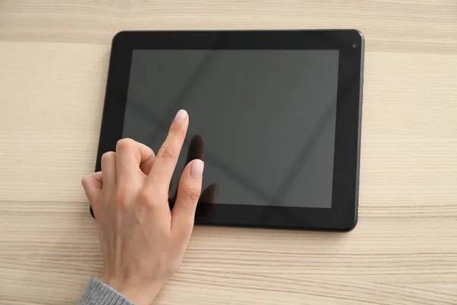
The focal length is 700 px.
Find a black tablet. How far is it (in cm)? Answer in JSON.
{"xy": [249, 119], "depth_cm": 65.8}
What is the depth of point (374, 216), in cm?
63.6
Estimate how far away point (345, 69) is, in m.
0.657
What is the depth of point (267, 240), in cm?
64.1
